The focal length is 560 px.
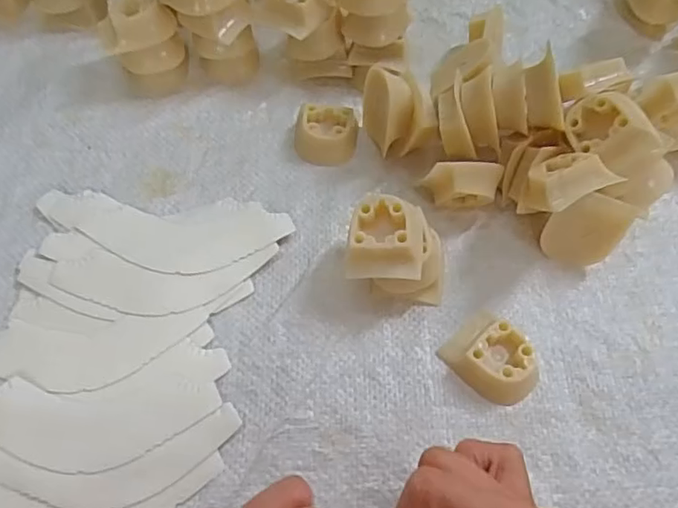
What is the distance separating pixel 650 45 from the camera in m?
0.41

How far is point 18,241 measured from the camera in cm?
31.4

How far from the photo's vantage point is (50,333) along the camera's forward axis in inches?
11.35

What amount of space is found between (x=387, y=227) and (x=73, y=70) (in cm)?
24.3

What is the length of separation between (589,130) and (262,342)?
8.32 inches

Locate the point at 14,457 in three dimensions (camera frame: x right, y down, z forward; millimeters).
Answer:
(-148, 93, 257)

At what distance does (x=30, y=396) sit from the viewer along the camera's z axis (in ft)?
0.88

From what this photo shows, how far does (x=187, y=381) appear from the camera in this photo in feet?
0.92

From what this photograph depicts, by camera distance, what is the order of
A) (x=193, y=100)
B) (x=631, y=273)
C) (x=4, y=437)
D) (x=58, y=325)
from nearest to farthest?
1. (x=4, y=437)
2. (x=58, y=325)
3. (x=631, y=273)
4. (x=193, y=100)

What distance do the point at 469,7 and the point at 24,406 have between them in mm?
387

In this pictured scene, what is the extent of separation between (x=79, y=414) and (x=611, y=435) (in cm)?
26.1

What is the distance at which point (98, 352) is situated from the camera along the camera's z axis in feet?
0.93

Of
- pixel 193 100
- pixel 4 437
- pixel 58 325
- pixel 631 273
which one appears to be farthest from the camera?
pixel 193 100

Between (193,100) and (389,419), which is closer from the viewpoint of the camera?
(389,419)

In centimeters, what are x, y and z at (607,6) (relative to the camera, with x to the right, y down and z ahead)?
(20.4, -18.8, 42.6)

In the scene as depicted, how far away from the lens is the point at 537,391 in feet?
0.95

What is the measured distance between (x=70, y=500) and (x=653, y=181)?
13.17 inches

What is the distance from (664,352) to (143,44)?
13.75 inches

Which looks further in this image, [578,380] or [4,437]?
[578,380]

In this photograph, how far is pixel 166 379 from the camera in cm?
28.0

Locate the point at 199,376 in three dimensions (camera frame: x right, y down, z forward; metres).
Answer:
(-0.070, 0.061, 0.282)

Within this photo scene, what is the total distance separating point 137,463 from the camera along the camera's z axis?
0.26 meters
